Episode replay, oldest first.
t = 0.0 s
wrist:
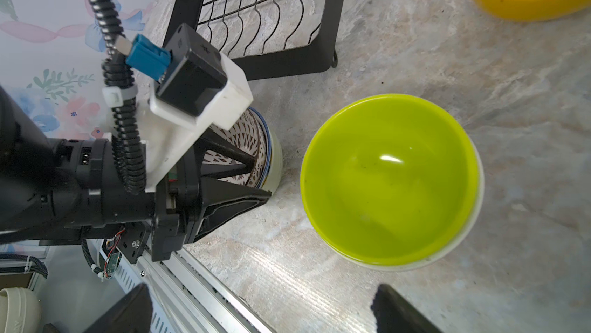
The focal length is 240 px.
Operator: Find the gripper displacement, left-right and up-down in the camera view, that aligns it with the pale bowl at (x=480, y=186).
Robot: right 0.122 m, up 0.016 m
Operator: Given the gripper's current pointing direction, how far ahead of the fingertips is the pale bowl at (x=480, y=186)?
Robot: ~0.053 m
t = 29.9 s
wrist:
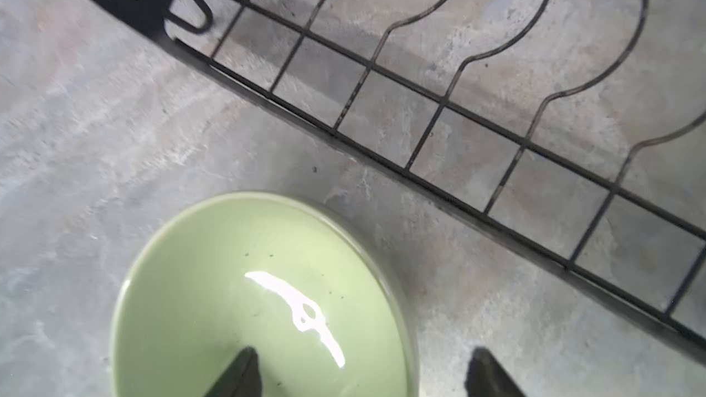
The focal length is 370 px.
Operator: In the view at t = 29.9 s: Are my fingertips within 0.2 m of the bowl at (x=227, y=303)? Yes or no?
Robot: yes
